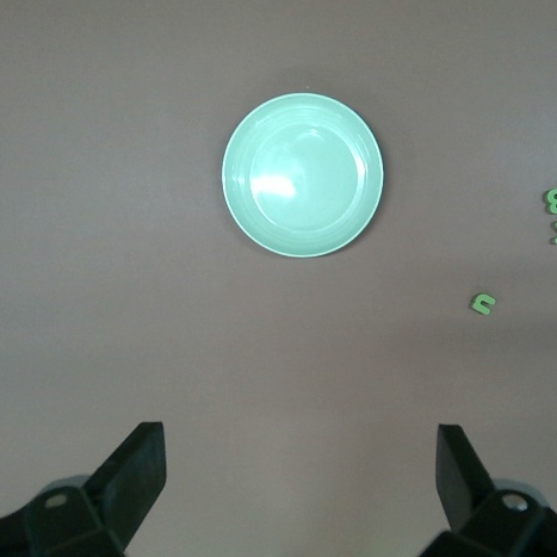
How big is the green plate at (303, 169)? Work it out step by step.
Real span ≈ 19.9 cm
Opposite edges: (302, 93), (302, 257)
Span in the image = 257 − 93 = 164 px
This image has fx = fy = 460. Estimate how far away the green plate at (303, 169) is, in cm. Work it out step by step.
Distance = focal length × real span / span in the image = 460 × 19.9 / 164 = 55.8 cm
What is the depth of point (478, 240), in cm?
59.2
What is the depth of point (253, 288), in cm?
61.3
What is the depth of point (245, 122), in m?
0.57
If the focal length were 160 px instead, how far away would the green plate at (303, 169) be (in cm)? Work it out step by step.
Distance = focal length × real span / span in the image = 160 × 19.9 / 164 = 19.4 cm
